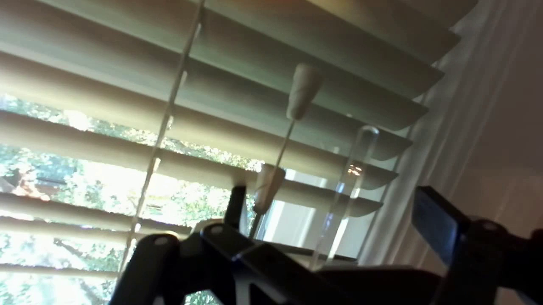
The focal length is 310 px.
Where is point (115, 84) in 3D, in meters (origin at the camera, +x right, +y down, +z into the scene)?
(-0.062, -0.028, 0.123)

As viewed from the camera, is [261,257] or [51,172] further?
[51,172]

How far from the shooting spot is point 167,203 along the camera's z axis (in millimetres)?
145

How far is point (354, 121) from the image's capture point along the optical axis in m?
0.164

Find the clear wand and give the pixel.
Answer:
(347, 191)

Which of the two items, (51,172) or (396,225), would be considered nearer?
(51,172)

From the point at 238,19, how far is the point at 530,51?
158 millimetres

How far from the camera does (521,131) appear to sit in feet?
0.583

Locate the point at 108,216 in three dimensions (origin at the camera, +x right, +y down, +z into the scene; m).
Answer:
(-0.073, 0.027, 0.138)

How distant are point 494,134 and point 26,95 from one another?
22.2 centimetres

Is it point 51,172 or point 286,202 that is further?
point 286,202

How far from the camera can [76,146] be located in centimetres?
12.6

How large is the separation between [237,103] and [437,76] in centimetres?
11.1

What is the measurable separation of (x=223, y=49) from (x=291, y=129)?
0.160 ft

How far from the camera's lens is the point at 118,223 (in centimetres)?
14.0

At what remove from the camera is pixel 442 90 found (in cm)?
17.3

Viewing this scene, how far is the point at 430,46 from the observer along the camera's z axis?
0.536ft

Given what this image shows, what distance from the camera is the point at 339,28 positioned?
145 millimetres
